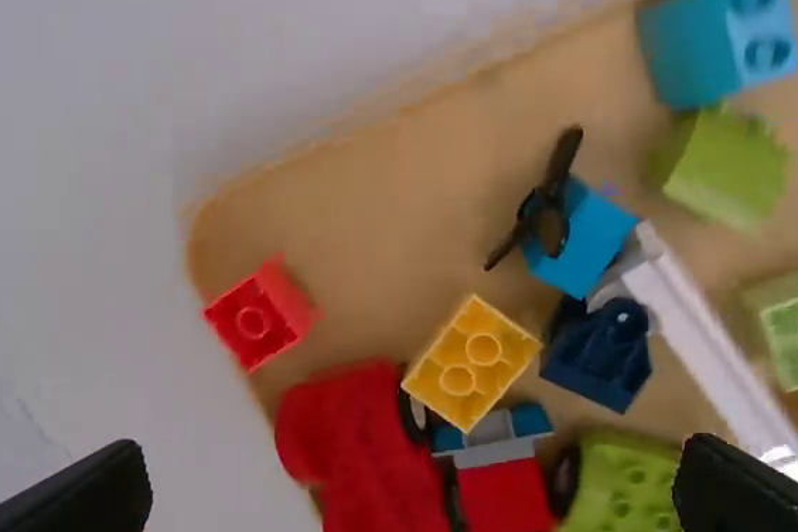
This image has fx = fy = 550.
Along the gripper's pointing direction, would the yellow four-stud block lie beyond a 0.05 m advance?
Yes.
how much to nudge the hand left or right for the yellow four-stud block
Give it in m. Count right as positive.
+0.022
